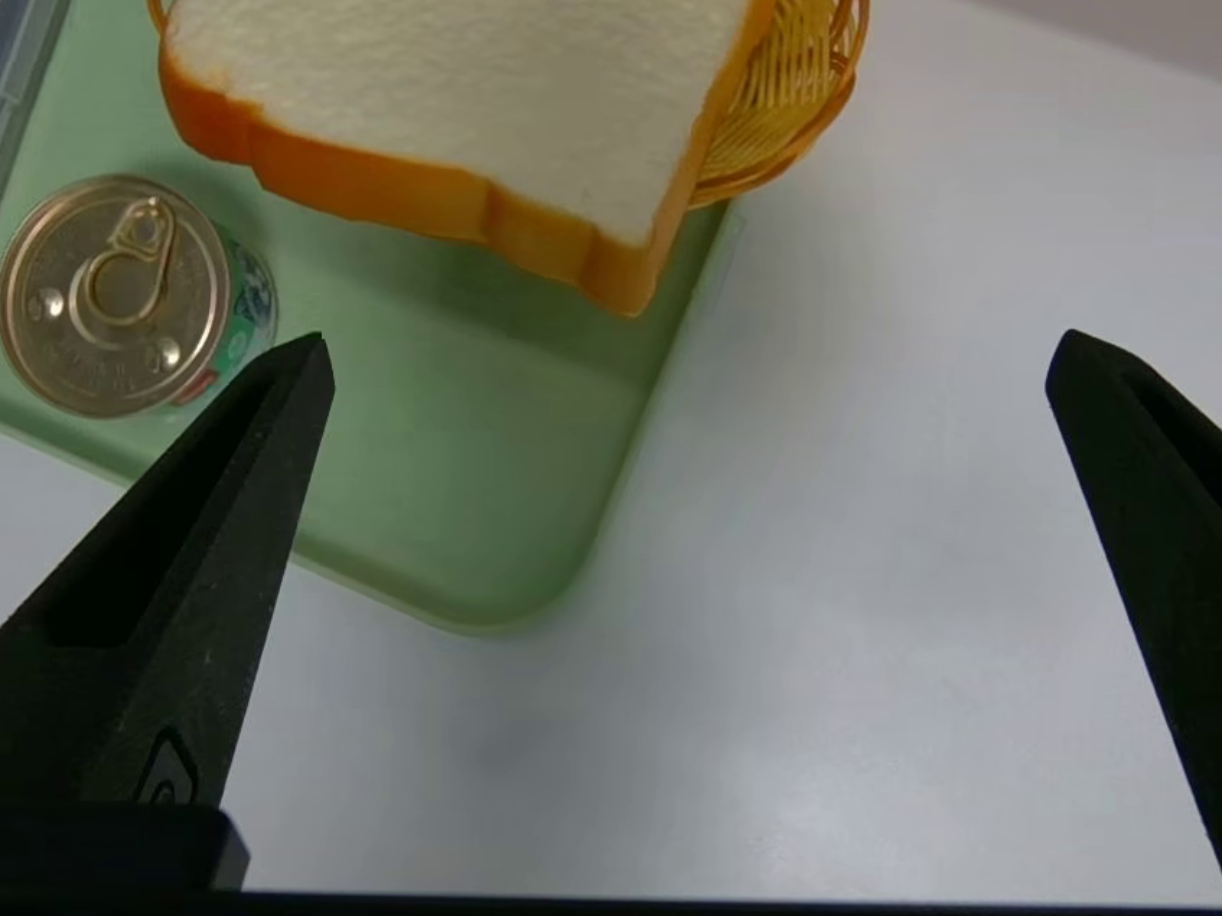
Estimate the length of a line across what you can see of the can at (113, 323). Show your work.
Real size ≈ 6.5 cm
Opposite edges: (48, 402), (203, 215)
Size in the image = √((203 - 48)² + (402 - 215)²) = 243 px
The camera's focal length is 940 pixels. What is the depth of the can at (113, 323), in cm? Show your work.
Depth = focal length × real size / size in the image = 940 × 6.5 / 243 = 25.1 cm
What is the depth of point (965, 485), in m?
0.261
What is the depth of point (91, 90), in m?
0.293
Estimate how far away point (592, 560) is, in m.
0.268
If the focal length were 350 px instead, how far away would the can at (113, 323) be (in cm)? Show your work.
Depth = focal length × real size / size in the image = 350 × 6.5 / 243 = 9.4 cm
